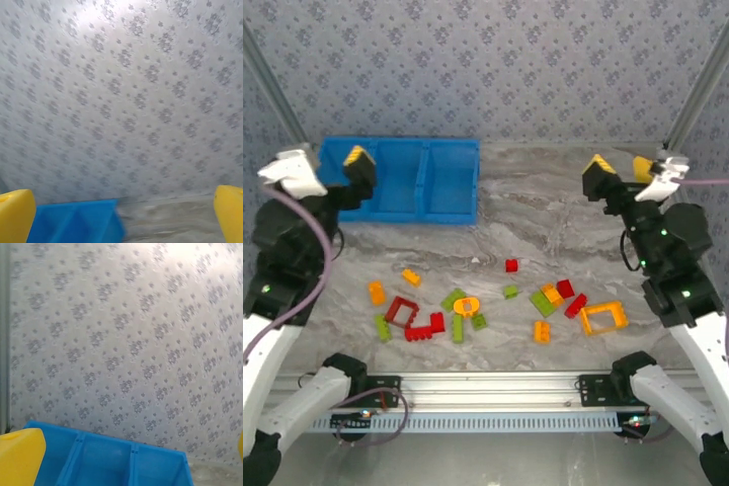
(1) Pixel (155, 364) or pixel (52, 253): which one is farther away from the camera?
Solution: pixel (155, 364)
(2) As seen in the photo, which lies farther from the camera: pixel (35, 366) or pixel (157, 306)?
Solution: pixel (35, 366)
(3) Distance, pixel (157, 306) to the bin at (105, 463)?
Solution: 47.2 cm
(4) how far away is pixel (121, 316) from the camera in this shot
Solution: 54.8 cm
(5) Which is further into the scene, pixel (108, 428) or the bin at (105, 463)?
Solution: pixel (108, 428)
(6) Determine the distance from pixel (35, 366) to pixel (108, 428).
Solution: 30.9 cm
